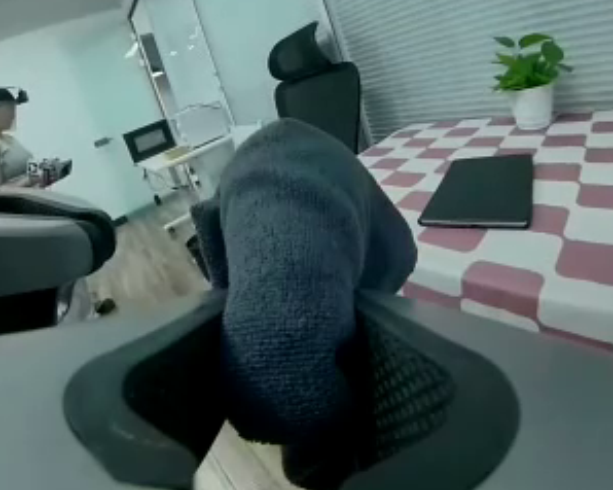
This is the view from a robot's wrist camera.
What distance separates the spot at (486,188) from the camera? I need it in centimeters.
45 cm
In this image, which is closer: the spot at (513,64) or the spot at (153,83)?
The spot at (513,64)
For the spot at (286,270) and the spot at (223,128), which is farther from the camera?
The spot at (223,128)
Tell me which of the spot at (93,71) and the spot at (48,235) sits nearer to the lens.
The spot at (48,235)
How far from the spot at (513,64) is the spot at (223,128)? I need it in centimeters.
174 cm
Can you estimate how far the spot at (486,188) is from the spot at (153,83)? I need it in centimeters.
383 cm
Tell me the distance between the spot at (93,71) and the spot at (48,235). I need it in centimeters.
406 cm
